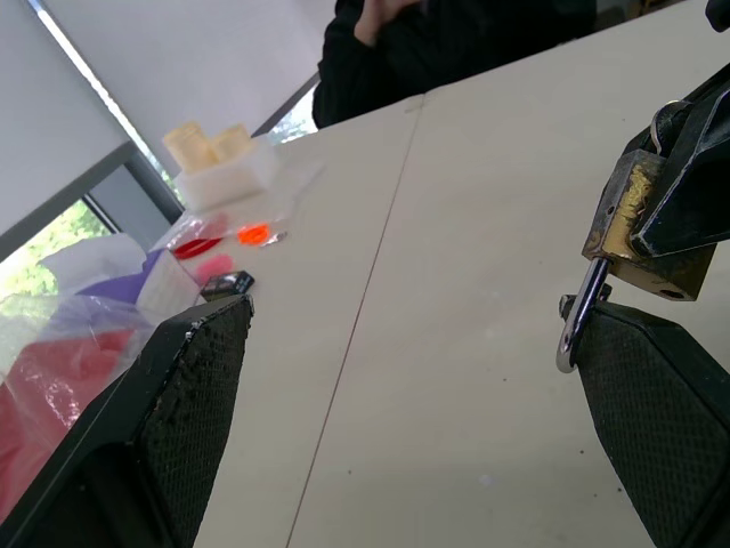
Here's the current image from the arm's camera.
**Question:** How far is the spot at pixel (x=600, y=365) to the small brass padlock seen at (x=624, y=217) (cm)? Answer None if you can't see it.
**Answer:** about 2.9cm

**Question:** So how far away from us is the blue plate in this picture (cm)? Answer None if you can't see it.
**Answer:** None

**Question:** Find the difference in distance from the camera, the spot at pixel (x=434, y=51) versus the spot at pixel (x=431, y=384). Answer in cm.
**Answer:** about 63.8cm

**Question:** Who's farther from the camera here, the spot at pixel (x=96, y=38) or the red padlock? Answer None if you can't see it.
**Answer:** None

